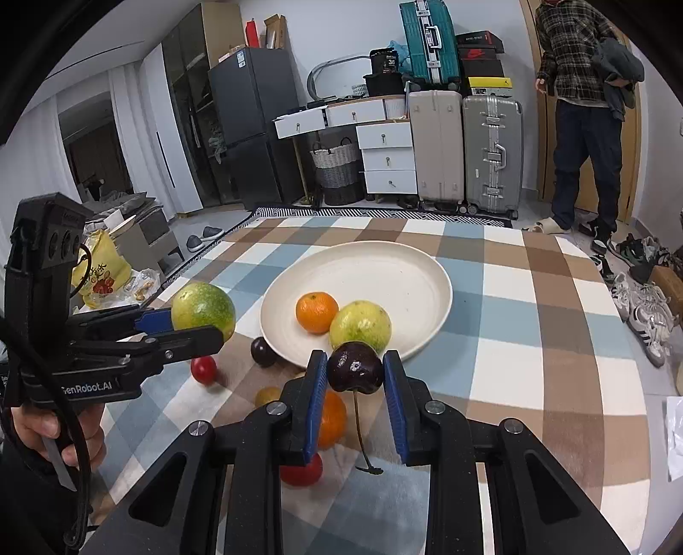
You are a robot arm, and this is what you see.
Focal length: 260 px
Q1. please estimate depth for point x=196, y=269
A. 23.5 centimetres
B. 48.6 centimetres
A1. B.

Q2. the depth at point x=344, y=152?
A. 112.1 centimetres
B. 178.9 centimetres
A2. B.

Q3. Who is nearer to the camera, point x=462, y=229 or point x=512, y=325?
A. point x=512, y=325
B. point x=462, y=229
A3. A.

